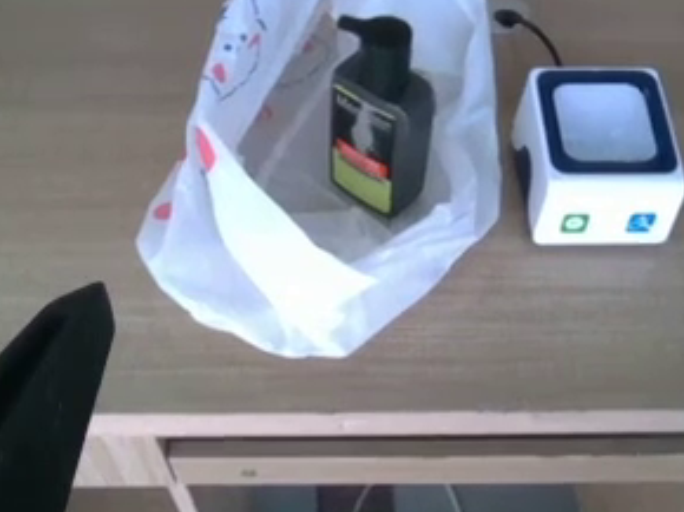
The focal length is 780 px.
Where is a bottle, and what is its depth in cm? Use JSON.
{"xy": [380, 95], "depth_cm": 44.4}
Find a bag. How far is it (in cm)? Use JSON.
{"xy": [286, 267], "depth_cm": 40.1}
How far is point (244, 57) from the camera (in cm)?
43.7
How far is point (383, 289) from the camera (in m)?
0.433
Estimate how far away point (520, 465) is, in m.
0.534
